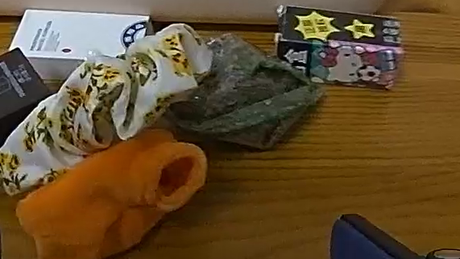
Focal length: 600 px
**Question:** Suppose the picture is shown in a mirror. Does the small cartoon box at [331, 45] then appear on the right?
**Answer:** no

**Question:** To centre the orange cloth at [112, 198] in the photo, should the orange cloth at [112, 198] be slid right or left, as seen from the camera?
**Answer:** right

